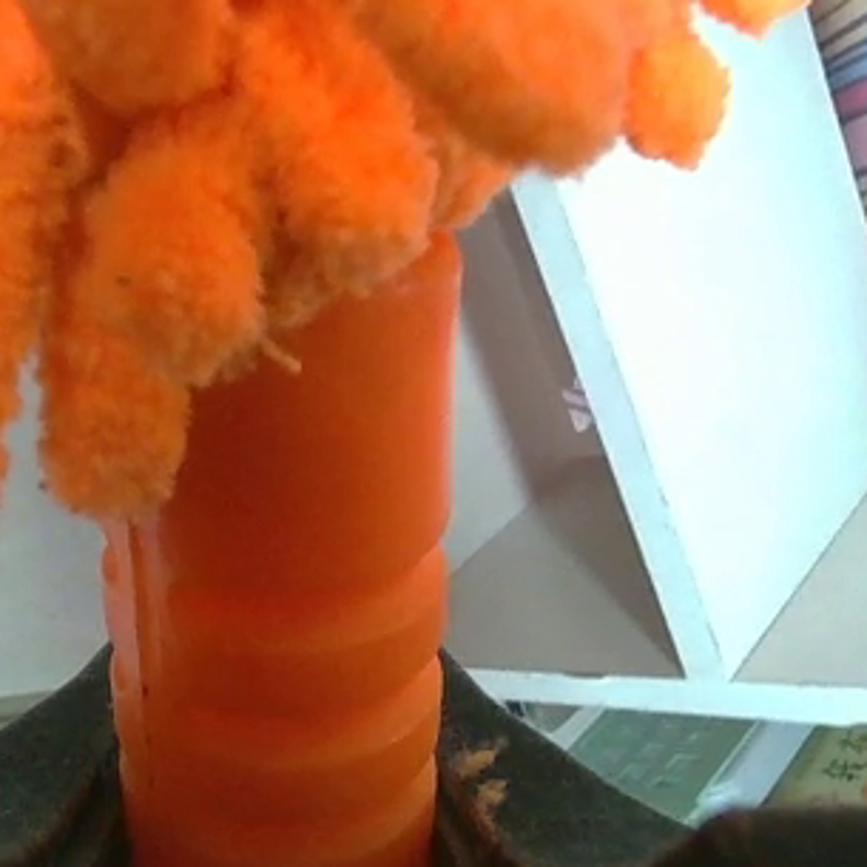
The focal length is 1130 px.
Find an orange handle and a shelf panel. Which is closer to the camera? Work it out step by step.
Orange handle: pixel (288, 507), depth ≈ 6.7 cm
Shelf panel: pixel (700, 393), depth ≈ 26.2 cm
Depths: 6.7 < 26.2
Closer to the camera: orange handle
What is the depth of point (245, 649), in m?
0.07
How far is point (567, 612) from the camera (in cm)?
33.0
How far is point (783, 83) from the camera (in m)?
0.30
